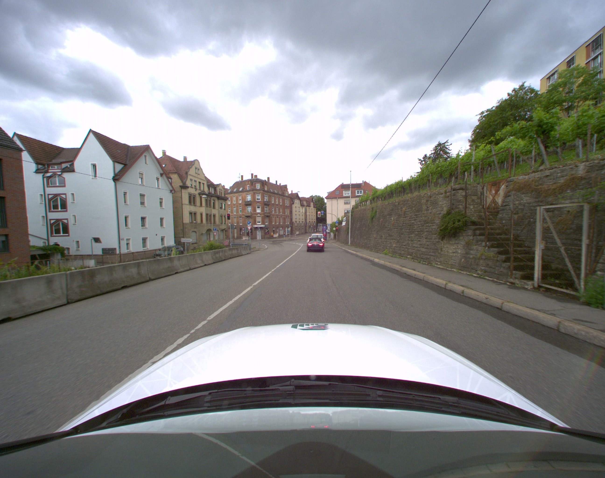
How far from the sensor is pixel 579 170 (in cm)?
585

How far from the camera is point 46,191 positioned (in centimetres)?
2612

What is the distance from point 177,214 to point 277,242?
74.9ft

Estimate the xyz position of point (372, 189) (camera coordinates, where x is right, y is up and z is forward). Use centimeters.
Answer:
(788, 576, 2719)

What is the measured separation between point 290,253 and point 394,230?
955cm

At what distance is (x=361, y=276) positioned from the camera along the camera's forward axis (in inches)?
338

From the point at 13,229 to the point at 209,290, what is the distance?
2236 cm

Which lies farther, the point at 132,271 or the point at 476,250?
the point at 132,271

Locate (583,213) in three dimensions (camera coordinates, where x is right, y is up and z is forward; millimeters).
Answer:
(6854, 595, 5599)

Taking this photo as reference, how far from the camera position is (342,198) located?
7113 centimetres

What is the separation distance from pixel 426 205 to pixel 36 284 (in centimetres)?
1430

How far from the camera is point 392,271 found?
10.1 m

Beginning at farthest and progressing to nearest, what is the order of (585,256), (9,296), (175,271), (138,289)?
(175,271), (138,289), (9,296), (585,256)

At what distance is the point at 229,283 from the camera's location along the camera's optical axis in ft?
24.7

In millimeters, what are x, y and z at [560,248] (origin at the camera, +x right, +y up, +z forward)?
(5684, -235, 5070)

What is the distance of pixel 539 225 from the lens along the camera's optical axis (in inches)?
260

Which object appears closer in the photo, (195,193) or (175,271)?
(175,271)

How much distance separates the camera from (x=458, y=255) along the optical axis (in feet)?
27.9

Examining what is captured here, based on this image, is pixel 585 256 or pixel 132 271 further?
pixel 132 271

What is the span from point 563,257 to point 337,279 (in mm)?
6082

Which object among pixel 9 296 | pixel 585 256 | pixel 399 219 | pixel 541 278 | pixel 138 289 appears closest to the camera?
pixel 585 256

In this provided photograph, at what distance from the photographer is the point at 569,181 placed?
19.8 ft

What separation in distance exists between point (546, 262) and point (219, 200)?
5372 cm
